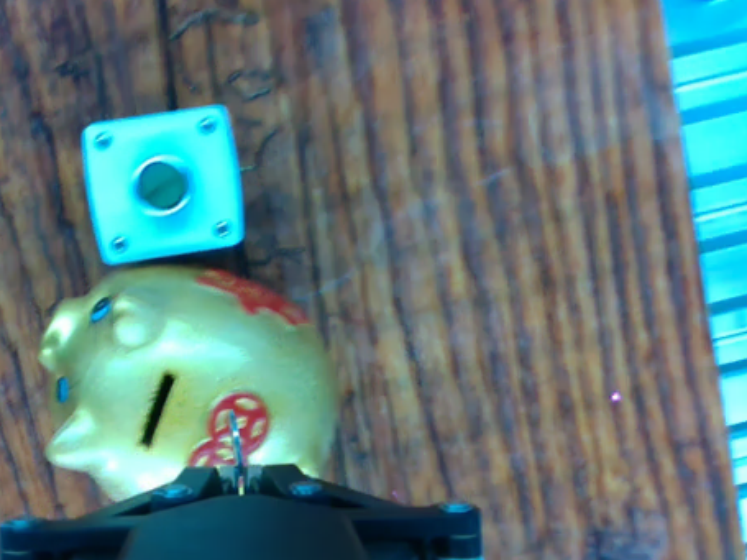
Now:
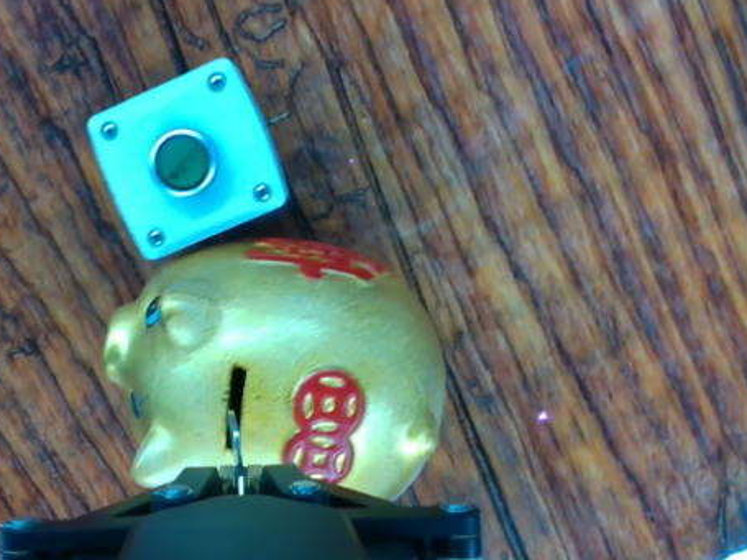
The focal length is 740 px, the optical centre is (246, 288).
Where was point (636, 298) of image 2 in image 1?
[501, 396]
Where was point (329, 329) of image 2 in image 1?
[254, 358]
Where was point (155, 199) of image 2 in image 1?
[128, 211]
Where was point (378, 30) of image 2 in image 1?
[345, 119]
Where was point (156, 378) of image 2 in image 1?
[91, 368]
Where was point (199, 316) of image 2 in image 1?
[147, 321]
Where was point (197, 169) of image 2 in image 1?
[173, 195]
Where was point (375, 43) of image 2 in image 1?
[340, 129]
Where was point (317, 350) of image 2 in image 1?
[240, 374]
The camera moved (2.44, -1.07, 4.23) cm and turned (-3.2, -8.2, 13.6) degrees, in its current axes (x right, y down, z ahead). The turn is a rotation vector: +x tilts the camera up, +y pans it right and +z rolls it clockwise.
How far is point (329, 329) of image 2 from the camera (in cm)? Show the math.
Same point in image 1: (254, 358)
Lens distortion: small
With the camera's turn undone = (254, 358) rotated by (3.2, 8.2, -13.6) degrees = (371, 301)
Disparity in x = 371 - 329 = 42 px
Pixels from centre = 371 - 246 = 125 px
Depth = (focal length * move right - pixels from centre * move ahead) / disparity = (740 * 2.44 - 125 * 4.23) / 42 = (1805.6 - 528.75) / 42 = 1276.85 / 42 = 30.4 cm
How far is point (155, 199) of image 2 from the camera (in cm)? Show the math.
Same point in image 1: (128, 211)
Lens distortion: small
With the camera's turn undone = (128, 211) rotated by (3.2, 8.2, -13.6) degrees = (214, 188)
Disparity in x = 214 - 155 = 59 px
Pixels from centre = 214 - 246 = -32 px
Depth = (focal length * move right - pixels from centre * move ahead) / disparity = (740 * 2.44 - (-32) * 4.23) / 59 = (1805.6 - (-135.36)) / 59 = 1940.96 / 59 = 32.9 cm
